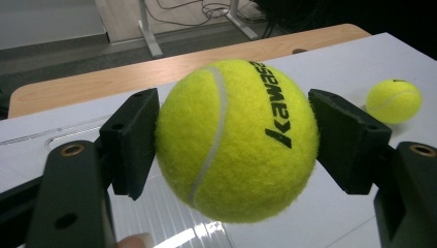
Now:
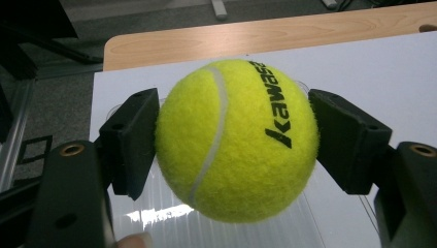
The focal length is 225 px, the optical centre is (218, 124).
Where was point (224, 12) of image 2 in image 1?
[159, 53]
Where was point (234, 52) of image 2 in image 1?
[141, 86]
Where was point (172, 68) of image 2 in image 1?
[78, 108]
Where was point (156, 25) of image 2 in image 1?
[92, 71]
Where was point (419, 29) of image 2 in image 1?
[293, 51]
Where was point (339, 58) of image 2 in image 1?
hidden
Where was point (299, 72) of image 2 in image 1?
hidden
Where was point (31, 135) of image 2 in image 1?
out of view
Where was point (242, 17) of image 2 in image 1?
[178, 54]
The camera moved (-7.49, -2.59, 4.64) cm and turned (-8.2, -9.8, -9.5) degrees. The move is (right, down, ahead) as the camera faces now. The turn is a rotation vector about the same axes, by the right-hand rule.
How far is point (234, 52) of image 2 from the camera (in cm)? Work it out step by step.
Match in image 1: (141, 86)
Lens distortion: small
Corrected for the turn = (141, 86) rotated by (8.2, 9.8, 9.5) degrees = (190, 45)
Shift in x = 190 − 234 = -44 px
Pixels from centre = 190 − 218 = -28 px
Depth = (focal length × move right − pixels from centre × move ahead) ÷ shift = (225 × (-7.49) − (-28) × 4.64) ÷ (-44) = (-1685.25 − (-129.92)) ÷ (-44) = -1555.33 ÷ (-44) = 35.3 cm
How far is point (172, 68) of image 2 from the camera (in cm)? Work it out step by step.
Match in image 1: (78, 108)
Lens distortion: small
Corrected for the turn = (78, 108) rotated by (8.2, 9.8, 9.5) degrees = (130, 59)
Shift in x = 130 − 172 = -42 px
Pixels from centre = 130 − 218 = -88 px
Depth = (focal length × move right − pixels from centre × move ahead) ÷ shift = (225 × (-7.49) − (-88) × 4.64) ÷ (-42) = (-1685.25 − (-408.32)) ÷ (-42) = -1276.93 ÷ (-42) = 30.4 cm
